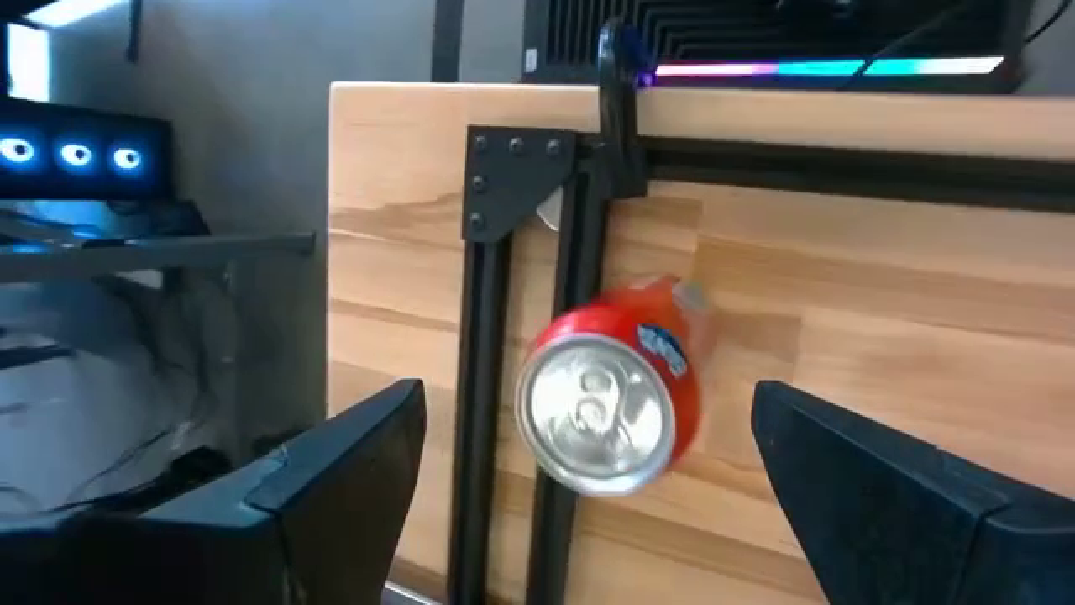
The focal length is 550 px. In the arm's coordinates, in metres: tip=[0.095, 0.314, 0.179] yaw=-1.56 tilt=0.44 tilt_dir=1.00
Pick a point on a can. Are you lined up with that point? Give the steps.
Can: at (607, 389)
Spot straight below the gripper: (650, 350)
Error right in the image ≈ -0.013 m
Error up in the image ≈ -0.014 m
Image right, in the arm's axes = (cos(yaw), sin(yaw)) = (cos(-1.56), sin(-1.56)) = (0.011, -1.000)
Image up, in the arm's axes = (-sin(yaw), cos(yaw)) = (1.000, 0.011)
Move = error right · image right + error up · image up = -0.013 · (0.011, -1.000) + (-0.014) · (1.000, 0.011) = (-0.014, 0.013) m
Goal = tip + move = (0.095, 0.314) + (-0.014, 0.013) = (0.081, 0.327) m
Distance to move = √((-0.014)² + 0.013²) = 0.019 m
Lined up (within 0.02 m)? 0.019 < 0.02, so yes
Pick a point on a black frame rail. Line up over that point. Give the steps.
Black frame rail: at (528, 162)
Spot straight below the gripper: (650, 350)
Error right in the image ≈ -0.080 m
Error up in the image ≈ 0.073 m
Image right, in the arm's axes = (cos(yaw), sin(yaw)) = (cos(-1.56), sin(-1.56)) = (0.011, -1.000)
Image up, in the arm's axes = (-sin(yaw), cos(yaw)) = (1.000, 0.011)
Move = error right · image right + error up · image up = -0.080 · (0.011, -1.000) + 0.073 · (1.000, 0.011) = (0.072, 0.081) m
Goal = tip + move = (0.095, 0.314) + (0.072, 0.081) = (0.167, 0.395) m
Distance to move = √(0.072² + 0.081²) = 0.108 m
Already lined up (within 0.02 m)? 0.108 ≥ 0.02, so no
